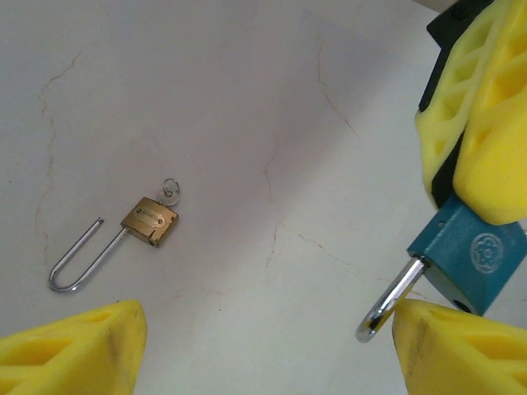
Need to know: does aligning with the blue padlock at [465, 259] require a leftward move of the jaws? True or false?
False
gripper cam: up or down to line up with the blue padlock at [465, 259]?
Up
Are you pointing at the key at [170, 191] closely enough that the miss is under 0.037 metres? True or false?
False
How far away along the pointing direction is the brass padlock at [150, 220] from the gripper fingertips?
0.118 metres
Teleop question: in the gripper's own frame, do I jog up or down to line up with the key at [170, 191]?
Down
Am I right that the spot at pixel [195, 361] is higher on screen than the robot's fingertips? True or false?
False
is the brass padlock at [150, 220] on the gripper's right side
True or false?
False
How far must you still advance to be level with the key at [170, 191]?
0.147 metres
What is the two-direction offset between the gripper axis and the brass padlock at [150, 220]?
0.078 metres left; 0.036 metres down
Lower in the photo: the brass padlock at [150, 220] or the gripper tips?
The gripper tips
